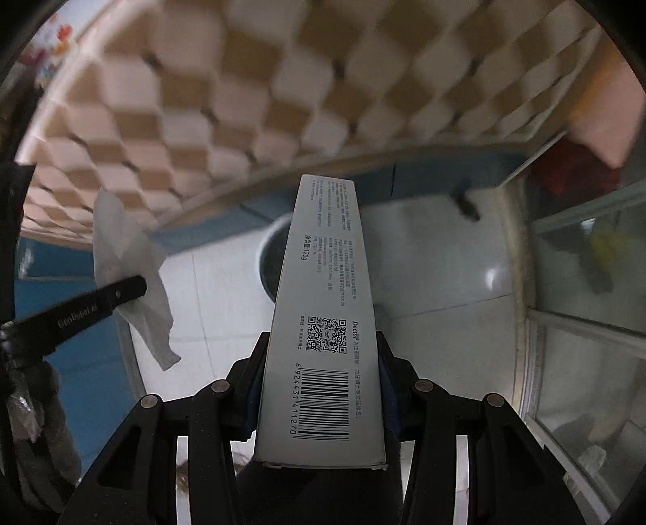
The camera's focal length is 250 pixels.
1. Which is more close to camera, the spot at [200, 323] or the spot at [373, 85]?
The spot at [373, 85]
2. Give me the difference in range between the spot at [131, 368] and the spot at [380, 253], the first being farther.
About 20.5 centimeters
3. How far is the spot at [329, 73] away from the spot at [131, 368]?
About 154.5 centimeters
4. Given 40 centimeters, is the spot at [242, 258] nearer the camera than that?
No
